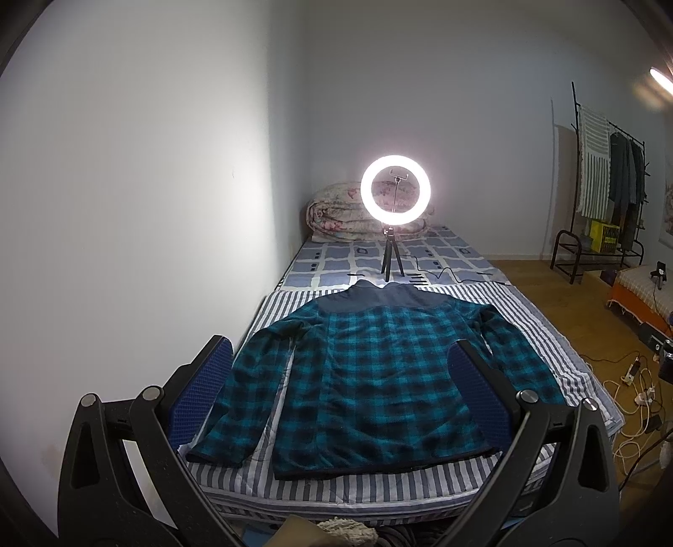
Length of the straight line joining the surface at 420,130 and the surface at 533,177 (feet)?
4.0 feet
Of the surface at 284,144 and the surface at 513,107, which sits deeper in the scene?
the surface at 513,107
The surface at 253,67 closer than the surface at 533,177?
yes
